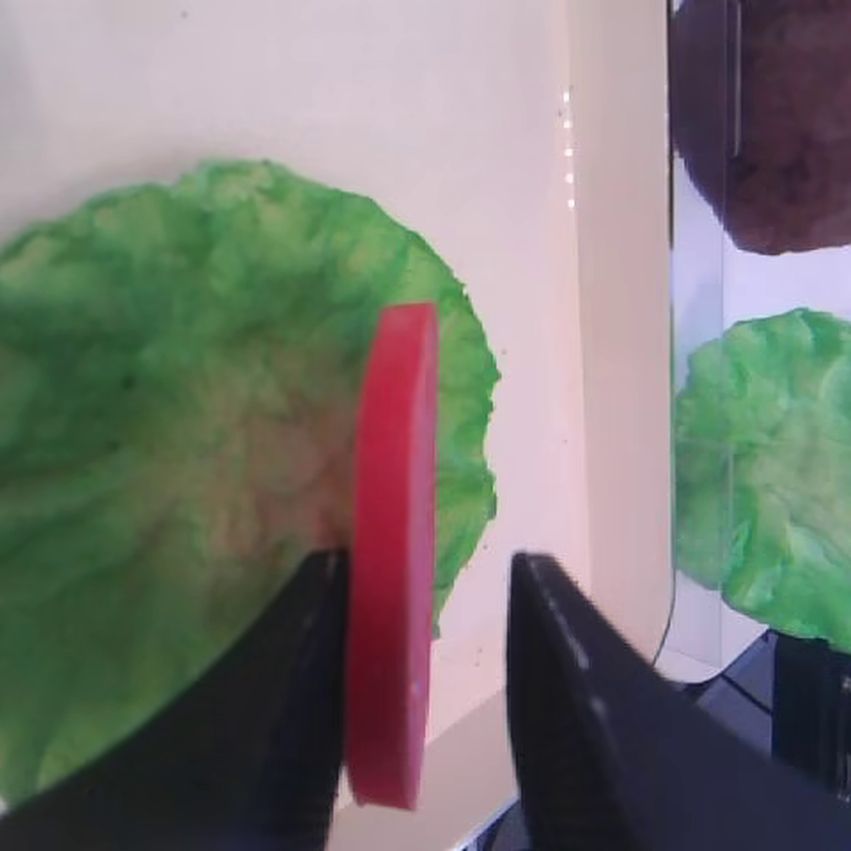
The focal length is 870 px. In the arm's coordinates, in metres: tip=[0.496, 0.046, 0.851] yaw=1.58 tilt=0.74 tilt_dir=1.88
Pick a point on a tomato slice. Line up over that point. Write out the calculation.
Tomato slice: at (396, 438)
Spot straight below the gripper: (245, 505)
Offset right in the picture: about -0.010 m (measured in the arm's xy plane; from this camera angle, the point appears right of the landing spot)
Offset up in the picture: about 0.023 m
Picture right, in the arm's axes = (cos(yaw), sin(yaw)) = (cos(1.58), sin(1.58)) = (-0.009, 1.000)
Picture up, in the arm's axes = (-sin(yaw), cos(yaw)) = (-1.000, -0.009)
Move = offset right * picture right + offset up * picture up = -0.010 * (-0.009, 1.000) + 0.023 * (-1.000, -0.009) = (-0.023, -0.010) m
Goal = tip + move = (0.496, 0.046) + (-0.023, -0.010) = (0.473, 0.036) m
Length of the move = sqrt((-0.023)^2 + (-0.010)^2) = 0.025 m
Lined up before moving (within 0.02 m)? 0.025 >= 0.02, so no
